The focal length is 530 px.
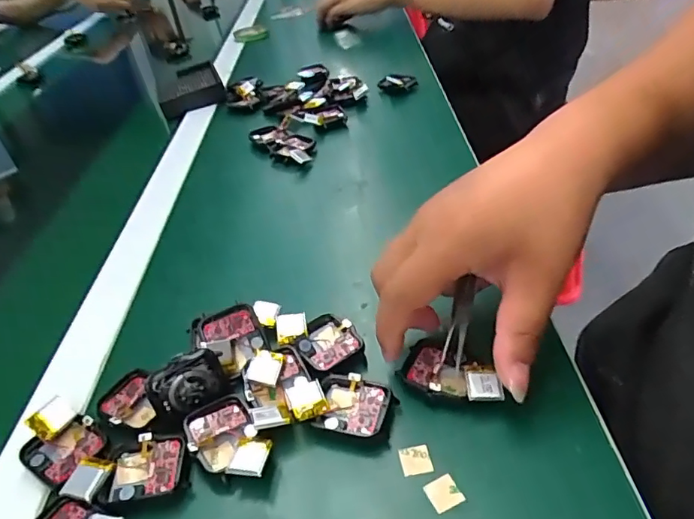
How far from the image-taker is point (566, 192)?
0.904ft

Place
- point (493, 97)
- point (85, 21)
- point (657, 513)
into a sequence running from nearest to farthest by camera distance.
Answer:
1. point (657, 513)
2. point (493, 97)
3. point (85, 21)

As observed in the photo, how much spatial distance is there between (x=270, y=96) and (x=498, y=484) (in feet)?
1.850

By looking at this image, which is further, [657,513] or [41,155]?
[41,155]

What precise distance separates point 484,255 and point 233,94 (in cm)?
55.3

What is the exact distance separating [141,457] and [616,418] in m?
0.286

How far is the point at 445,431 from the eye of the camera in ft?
0.936

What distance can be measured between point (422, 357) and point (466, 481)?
0.251 feet

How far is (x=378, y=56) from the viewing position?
92.2 cm

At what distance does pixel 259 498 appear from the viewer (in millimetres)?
270

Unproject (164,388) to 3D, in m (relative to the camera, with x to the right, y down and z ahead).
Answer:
(-0.102, 0.072, 0.297)

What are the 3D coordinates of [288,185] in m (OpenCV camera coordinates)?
(-0.059, -0.074, 0.529)

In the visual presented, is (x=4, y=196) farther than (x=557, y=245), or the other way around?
(x=4, y=196)

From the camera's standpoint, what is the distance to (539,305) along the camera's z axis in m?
0.269

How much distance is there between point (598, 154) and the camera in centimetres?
28.0

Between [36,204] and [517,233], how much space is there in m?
1.523

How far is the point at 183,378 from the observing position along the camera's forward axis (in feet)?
0.984

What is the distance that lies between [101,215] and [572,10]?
2.953 feet

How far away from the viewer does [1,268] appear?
1.308 m

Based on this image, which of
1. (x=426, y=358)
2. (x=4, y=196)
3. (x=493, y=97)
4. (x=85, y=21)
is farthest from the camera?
(x=85, y=21)

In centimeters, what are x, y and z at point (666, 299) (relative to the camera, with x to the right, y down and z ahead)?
(22.4, 2.8, 37.1)

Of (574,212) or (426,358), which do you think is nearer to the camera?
(574,212)

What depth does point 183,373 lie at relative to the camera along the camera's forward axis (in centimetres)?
30.0
